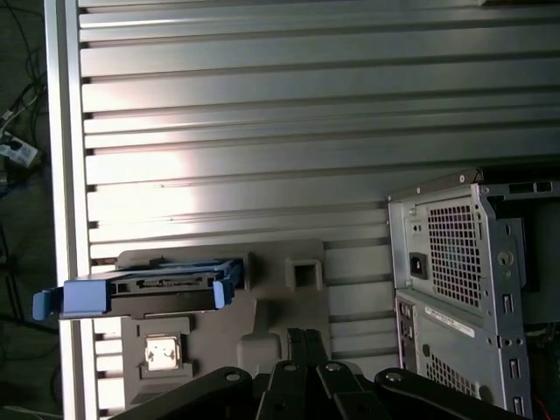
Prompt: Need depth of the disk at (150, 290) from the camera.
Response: 21.7 cm.

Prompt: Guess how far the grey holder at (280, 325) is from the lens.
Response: Roughly 36.6 cm.

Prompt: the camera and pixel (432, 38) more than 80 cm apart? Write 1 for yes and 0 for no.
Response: 0

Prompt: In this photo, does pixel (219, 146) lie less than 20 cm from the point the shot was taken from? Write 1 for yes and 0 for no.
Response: 0

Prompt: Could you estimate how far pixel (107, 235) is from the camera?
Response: 37.1 cm, roughly.

